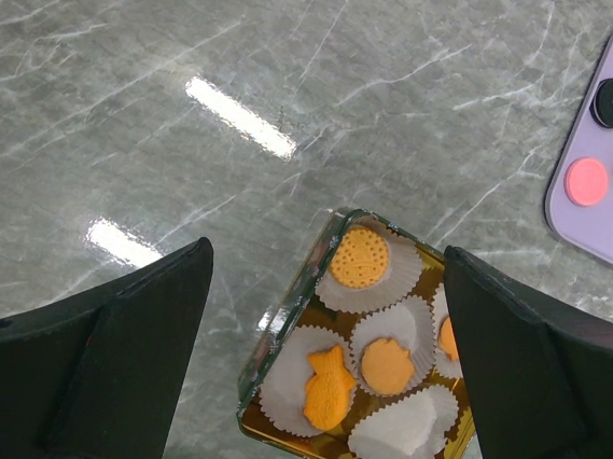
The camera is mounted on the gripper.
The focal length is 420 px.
depth at the round cookie at <358, 256> - 326 millimeters
distance the round cookie at <358, 256> to the fish cookie at <329, 388> - 101 millimeters
the fish cookie at <329, 388> range from camera - 315 millimeters
the fish cookie at <329, 388> real width - 38 millimeters
the fish cookie at <329, 388> len - 61 millimeters
